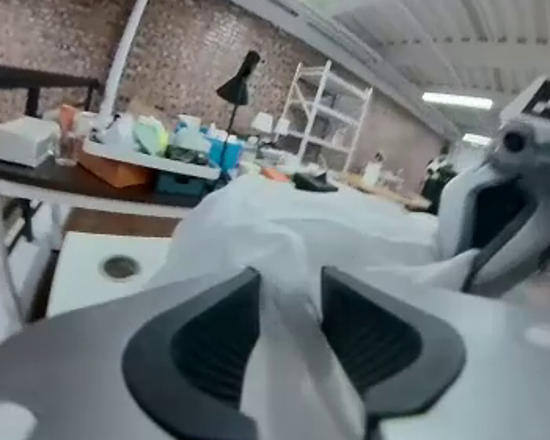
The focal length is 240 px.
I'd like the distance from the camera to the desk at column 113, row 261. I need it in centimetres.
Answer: Close to 35.1 centimetres.
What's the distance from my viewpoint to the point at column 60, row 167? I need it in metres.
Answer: Maybe 0.546 metres.
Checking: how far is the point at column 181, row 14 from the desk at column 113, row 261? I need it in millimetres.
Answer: Straight line: 2803 millimetres.
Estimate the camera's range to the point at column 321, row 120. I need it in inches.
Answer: The depth is 135.7 inches.
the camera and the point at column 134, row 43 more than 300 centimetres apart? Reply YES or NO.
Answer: NO
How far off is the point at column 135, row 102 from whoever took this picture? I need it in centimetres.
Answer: It's 83.8 centimetres away.
